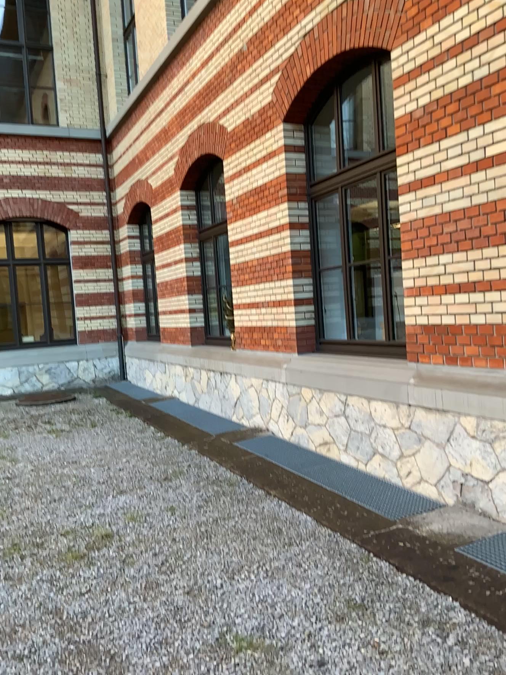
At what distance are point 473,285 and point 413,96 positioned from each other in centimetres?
147

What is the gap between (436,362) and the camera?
4.44 metres

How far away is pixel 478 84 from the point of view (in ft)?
12.5

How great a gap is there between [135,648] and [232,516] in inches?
63.7

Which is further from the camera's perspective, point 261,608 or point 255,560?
point 255,560

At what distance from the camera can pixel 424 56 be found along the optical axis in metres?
4.22

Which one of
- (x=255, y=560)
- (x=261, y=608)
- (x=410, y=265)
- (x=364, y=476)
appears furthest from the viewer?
(x=364, y=476)

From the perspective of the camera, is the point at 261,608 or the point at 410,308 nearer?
the point at 261,608

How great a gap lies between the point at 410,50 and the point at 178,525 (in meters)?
3.76

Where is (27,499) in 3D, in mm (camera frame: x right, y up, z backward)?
(-1805, -1296, -4837)

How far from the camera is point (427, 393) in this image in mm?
4443

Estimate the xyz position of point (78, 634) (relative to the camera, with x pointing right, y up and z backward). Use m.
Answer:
(-0.83, -1.42, -2.90)

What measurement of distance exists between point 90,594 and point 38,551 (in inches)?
30.4

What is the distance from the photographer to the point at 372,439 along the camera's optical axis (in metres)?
5.01

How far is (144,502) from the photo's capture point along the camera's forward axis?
185 inches

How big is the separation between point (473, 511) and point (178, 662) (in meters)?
2.26

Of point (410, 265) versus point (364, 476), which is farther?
point (364, 476)

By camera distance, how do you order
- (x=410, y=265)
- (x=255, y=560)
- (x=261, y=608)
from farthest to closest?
(x=410, y=265) → (x=255, y=560) → (x=261, y=608)

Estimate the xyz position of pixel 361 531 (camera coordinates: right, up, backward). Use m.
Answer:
(0.69, -1.23, -3.85)

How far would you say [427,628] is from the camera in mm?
2743

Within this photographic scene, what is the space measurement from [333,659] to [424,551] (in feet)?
3.70

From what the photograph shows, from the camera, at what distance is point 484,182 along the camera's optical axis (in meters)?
3.83

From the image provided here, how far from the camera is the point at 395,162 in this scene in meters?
4.51
